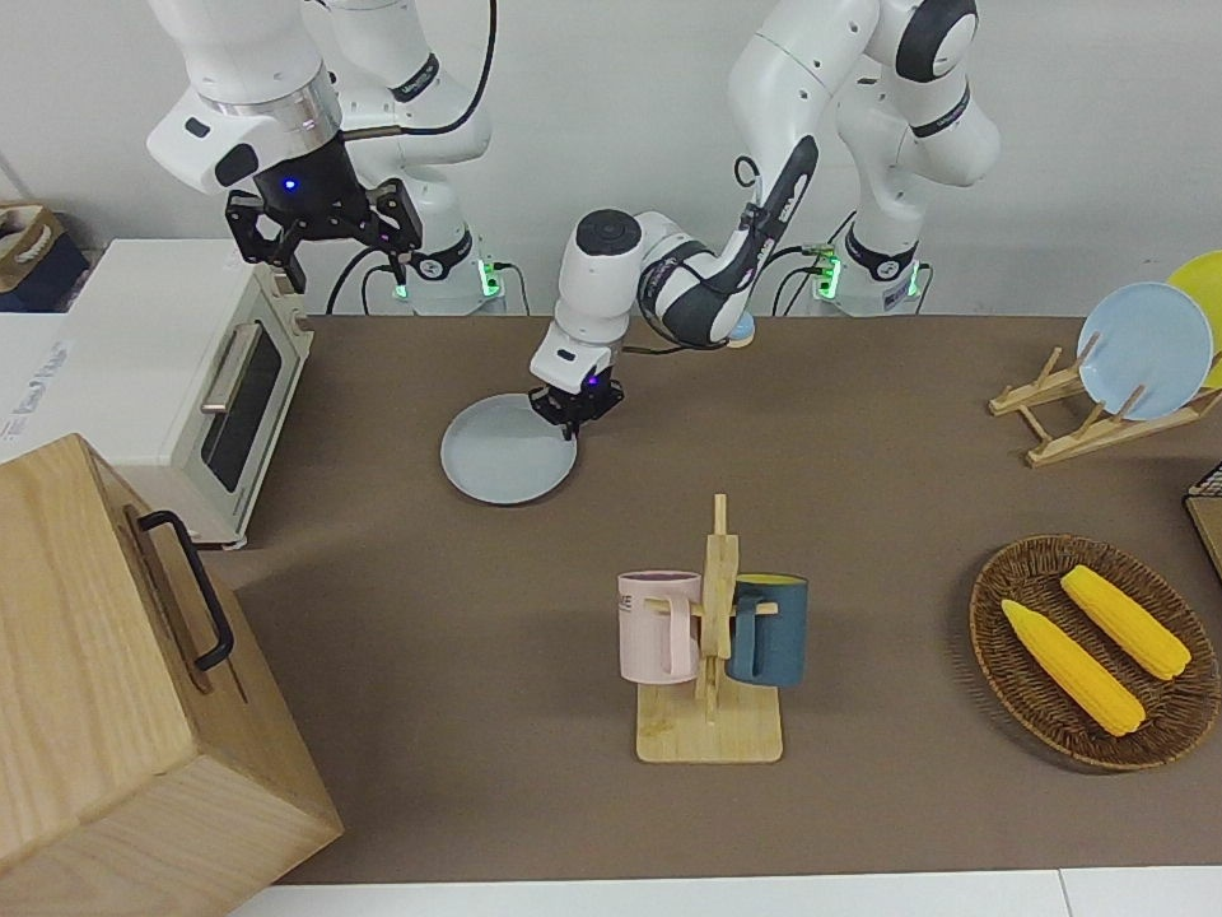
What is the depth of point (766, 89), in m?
0.816
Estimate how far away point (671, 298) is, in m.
0.874
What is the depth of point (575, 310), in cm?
87.1
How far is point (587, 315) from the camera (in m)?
0.871
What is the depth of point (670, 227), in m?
0.900
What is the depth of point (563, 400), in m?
1.022
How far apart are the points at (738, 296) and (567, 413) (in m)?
0.295
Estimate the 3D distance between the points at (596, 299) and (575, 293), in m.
0.024
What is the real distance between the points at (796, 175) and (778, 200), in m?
0.032
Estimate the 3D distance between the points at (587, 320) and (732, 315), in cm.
16.5
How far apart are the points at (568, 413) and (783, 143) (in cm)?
43.2
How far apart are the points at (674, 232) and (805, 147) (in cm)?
17.1
